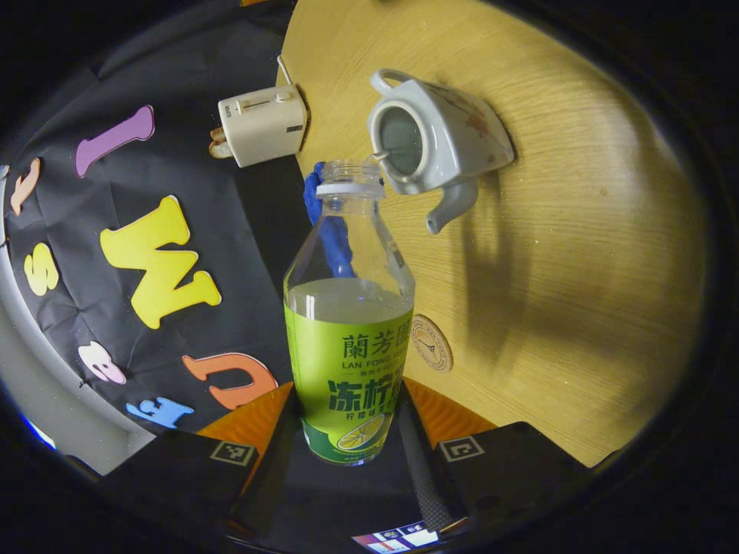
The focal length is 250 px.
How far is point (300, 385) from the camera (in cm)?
11.0
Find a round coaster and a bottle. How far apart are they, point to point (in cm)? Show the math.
Round coaster: pixel (427, 339), depth ≈ 31.7 cm
Bottle: pixel (349, 285), depth ≈ 9.3 cm
Gap across the image ≈ 14.2 cm
Depth gap = 31.7 - 9.3 = 22.4 cm
Total distance = sqrt(gap across the image^2 + depth gap^2) = sqrt(14.2^2 + 22.4^2) = 26.5 cm
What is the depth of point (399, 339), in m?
0.10
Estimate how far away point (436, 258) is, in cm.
23.3
